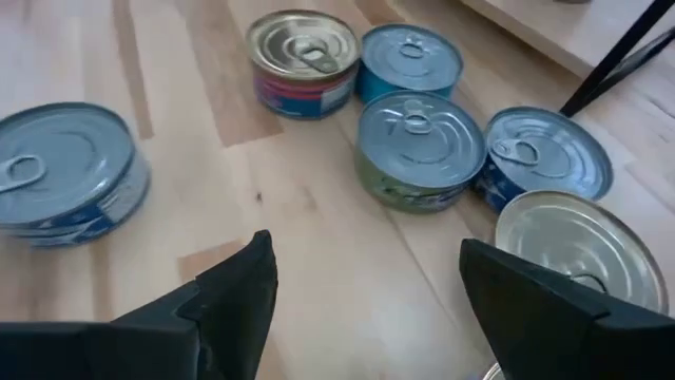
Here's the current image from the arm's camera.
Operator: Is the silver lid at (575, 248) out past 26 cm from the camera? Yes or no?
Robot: No.
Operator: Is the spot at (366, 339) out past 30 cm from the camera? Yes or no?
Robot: No.
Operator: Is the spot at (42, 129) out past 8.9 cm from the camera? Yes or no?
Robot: Yes.
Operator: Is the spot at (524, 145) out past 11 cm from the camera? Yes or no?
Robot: Yes.
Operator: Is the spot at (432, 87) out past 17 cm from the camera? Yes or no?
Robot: Yes.
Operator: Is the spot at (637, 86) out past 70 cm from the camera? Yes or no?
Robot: No.
